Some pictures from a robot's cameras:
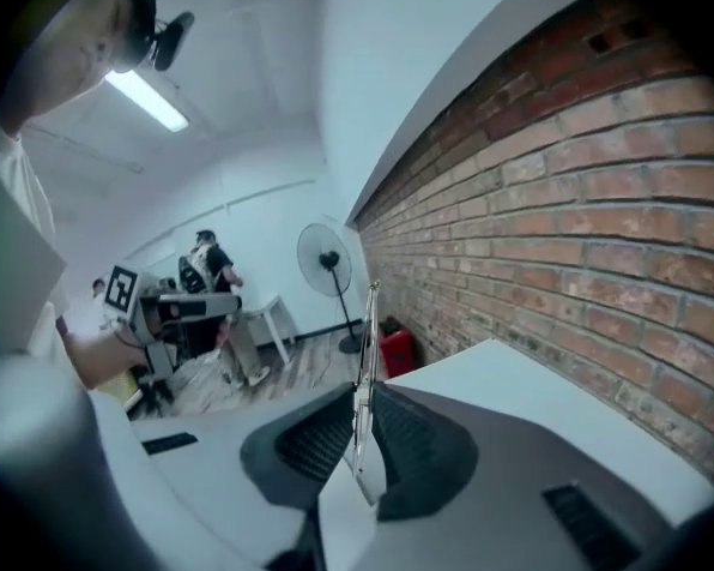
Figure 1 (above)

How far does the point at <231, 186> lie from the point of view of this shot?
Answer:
about 1.97 m
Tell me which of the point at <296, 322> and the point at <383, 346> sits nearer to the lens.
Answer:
the point at <383, 346>
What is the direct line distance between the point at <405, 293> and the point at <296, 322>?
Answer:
about 1.71 m
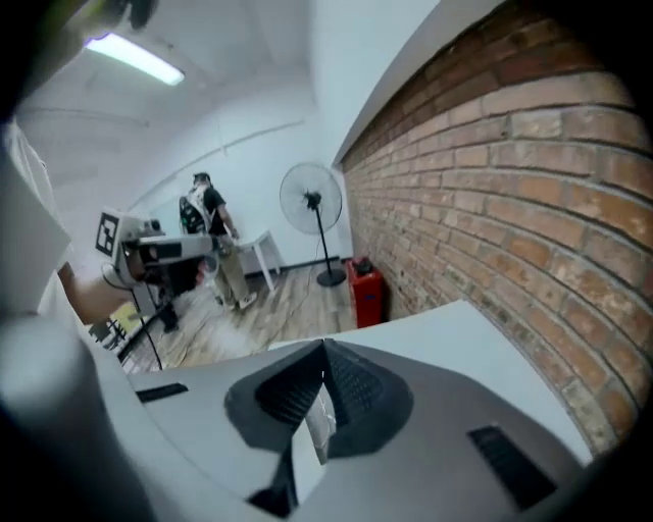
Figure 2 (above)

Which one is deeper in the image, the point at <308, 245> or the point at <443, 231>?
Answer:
the point at <308, 245>
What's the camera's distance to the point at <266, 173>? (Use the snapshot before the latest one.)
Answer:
about 2.00 m
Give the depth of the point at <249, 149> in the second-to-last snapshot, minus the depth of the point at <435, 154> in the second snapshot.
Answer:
1.53 m
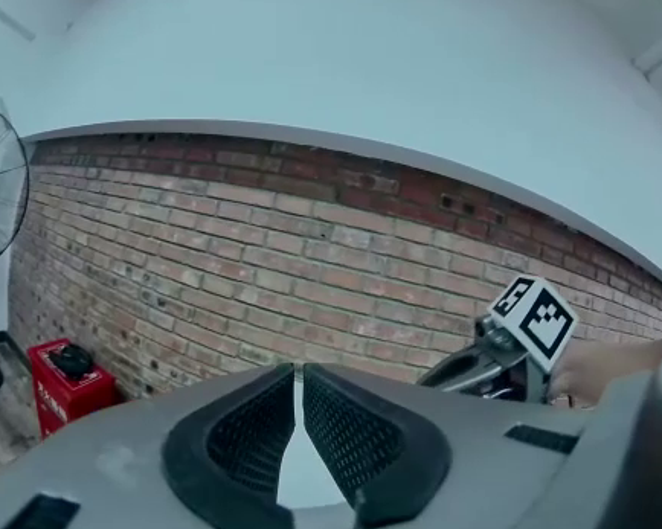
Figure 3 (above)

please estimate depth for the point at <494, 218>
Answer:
about 0.67 m
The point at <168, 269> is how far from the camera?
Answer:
about 0.64 m
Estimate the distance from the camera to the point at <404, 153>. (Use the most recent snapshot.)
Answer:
about 0.55 m
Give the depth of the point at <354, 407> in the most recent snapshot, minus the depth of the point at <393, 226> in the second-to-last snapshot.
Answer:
-0.74 m
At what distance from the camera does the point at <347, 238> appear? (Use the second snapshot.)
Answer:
about 2.28 m
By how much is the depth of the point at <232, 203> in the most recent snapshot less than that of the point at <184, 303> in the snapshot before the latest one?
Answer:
1.14 m
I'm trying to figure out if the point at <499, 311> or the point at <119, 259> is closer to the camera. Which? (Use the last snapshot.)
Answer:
the point at <499, 311>
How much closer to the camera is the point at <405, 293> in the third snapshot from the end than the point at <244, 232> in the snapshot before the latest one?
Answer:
1.03 m
